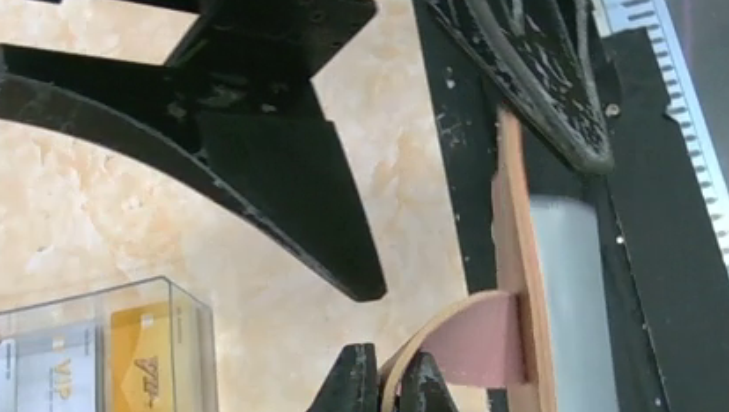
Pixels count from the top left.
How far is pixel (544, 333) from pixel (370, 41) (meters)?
I get 0.440 meters.
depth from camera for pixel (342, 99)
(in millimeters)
The depth is 557 millimeters.
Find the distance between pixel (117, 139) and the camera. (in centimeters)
The depth is 21.6 centimeters.
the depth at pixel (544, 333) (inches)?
6.2 inches.
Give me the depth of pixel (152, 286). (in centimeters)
I'd say 52.8 centimeters.
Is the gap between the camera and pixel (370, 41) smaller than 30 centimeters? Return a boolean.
false
